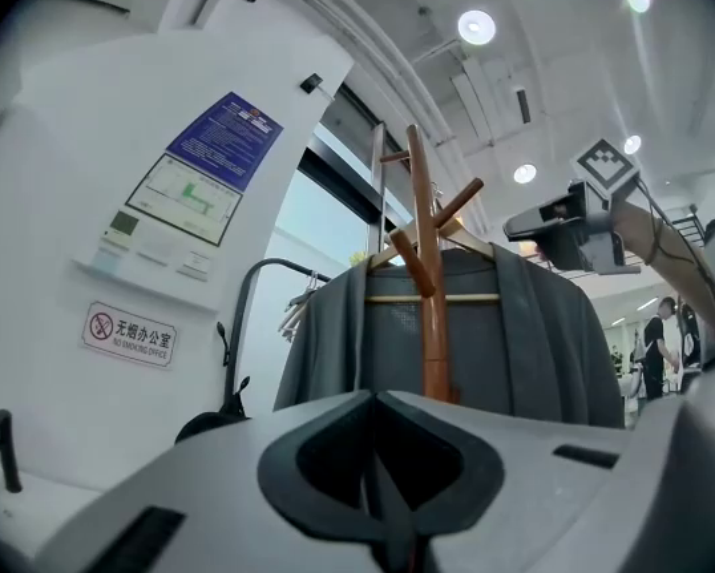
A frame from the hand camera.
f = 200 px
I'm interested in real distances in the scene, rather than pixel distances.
Length of the straight line joining the point at <347, 323> and the point at <234, 267>? No need to be exact. 45 centimetres
I need to know which is nearer the camera, the point at <298, 386> or the point at <305, 209>. the point at <298, 386>
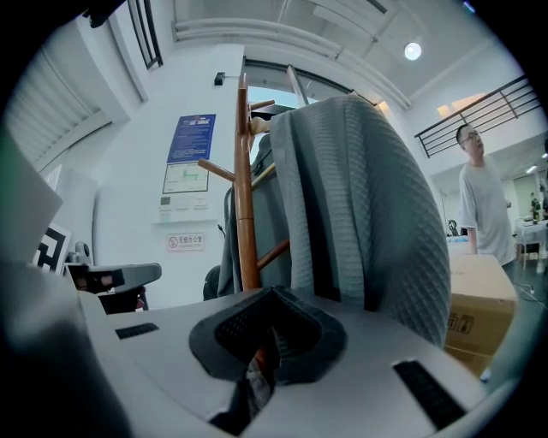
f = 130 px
Length of the straight line joining the point at <218, 157> and the point at <246, 241>? No need to be exact. 77 centimetres
I need to know which is nearer the camera, the point at <246, 241> or the point at <218, 157>. the point at <246, 241>
